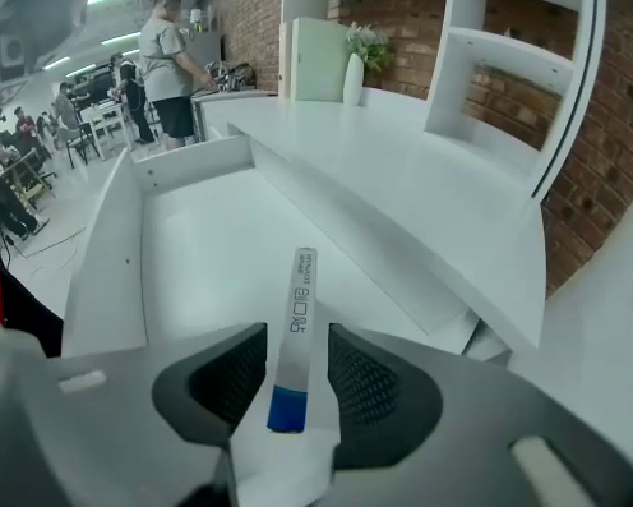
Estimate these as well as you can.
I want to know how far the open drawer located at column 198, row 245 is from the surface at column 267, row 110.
44 centimeters.
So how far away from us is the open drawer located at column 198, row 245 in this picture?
24 centimeters.
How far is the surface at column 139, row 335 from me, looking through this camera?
14 centimeters.
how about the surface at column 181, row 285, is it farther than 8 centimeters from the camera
Yes.
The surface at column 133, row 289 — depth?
16 centimeters.
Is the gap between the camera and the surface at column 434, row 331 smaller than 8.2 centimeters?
No.
